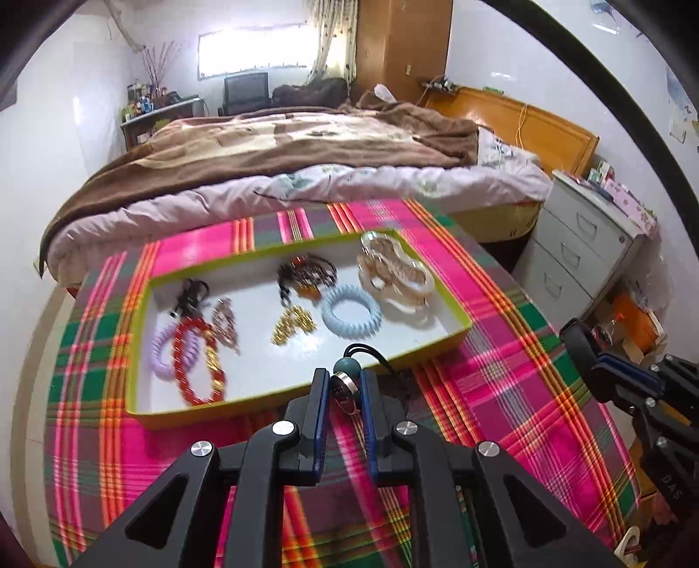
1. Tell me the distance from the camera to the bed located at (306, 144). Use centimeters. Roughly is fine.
81
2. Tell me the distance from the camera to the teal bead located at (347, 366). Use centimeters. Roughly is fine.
12
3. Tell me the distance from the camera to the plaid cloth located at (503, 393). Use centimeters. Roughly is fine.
20
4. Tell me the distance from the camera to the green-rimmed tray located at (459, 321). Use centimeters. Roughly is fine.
22
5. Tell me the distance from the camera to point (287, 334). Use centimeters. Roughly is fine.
23
